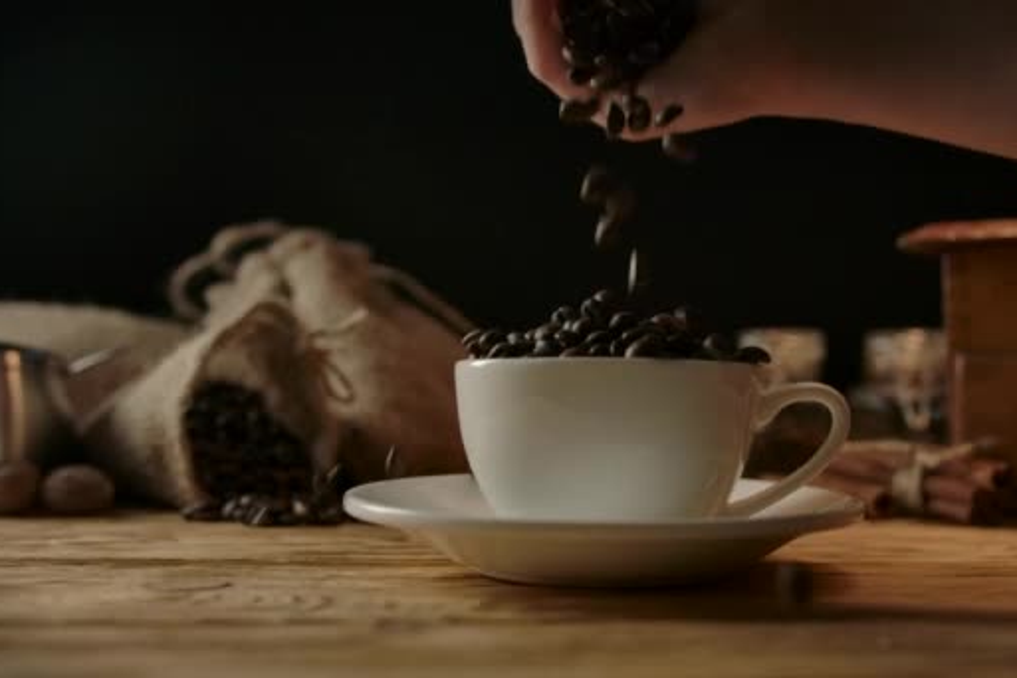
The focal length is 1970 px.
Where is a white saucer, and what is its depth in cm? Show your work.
Pixel: (593, 540)
Endpoints: (347, 512), (855, 520)
Size in pixels = √((855 - 347)² + (520 - 512)²) = 508 px
True size ≈ 14.1 cm
Depth = focal length · true size / size in pixels = 1970 · 14.1 / 508 = 54.7 cm
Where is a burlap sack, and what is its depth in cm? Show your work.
Pixel: (357, 341)
Endpoints: (246, 226), (464, 468)
Size in pixels = √((464 - 246)² + (468 - 226)²) = 326 px
True size ≈ 14.3 cm
Depth = focal length · true size / size in pixels = 1970 · 14.3 / 326 = 86.4 cm
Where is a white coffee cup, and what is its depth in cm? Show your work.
Pixel: (627, 437)
Endpoints: (464, 437), (845, 437)
Size in pixels = 845 - 464 = 381 px
True size ≈ 10.9 cm
Depth = focal length · true size / size in pixels = 1970 · 10.9 / 381 = 56.4 cm
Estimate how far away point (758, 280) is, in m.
1.124
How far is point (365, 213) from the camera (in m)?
1.102
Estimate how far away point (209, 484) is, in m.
0.786
